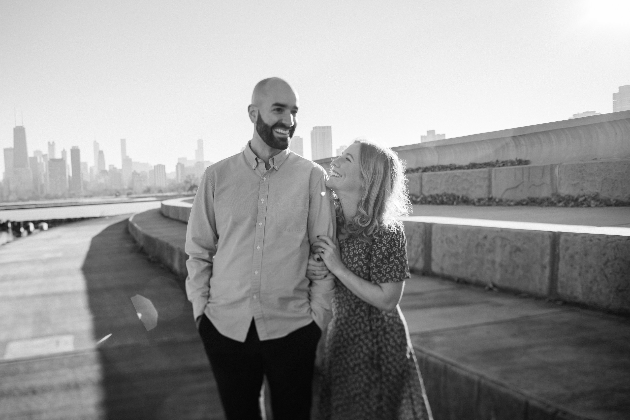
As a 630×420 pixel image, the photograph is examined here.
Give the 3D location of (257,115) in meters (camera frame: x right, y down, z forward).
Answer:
(-0.25, -0.41, 2.07)

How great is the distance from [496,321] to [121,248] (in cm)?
1021

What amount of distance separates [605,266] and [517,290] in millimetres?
734

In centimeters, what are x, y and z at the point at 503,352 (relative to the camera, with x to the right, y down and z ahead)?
(98, 75, 251)

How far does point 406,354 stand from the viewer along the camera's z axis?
6.80ft

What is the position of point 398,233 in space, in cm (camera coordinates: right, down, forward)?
(37, 10, 214)

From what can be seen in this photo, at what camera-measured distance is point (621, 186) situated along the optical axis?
5980 millimetres

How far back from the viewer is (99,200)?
2825 inches

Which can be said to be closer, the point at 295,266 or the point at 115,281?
the point at 295,266

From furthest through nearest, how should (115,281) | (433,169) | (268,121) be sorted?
(433,169), (115,281), (268,121)

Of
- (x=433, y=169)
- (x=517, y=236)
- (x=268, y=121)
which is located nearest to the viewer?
(x=268, y=121)

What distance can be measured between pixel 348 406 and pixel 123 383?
223 cm

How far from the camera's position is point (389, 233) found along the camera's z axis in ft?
6.91

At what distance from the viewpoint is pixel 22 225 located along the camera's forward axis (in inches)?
837

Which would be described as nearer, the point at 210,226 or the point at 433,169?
the point at 210,226

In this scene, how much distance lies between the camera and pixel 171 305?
5.73 m

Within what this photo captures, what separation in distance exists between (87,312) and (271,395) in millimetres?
4411

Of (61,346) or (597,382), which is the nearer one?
(597,382)

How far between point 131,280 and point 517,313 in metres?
5.90

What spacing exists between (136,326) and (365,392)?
3.65 meters

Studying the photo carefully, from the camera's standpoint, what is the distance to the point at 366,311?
2.10m

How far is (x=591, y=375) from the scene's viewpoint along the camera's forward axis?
2176 mm

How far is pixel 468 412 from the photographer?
219cm
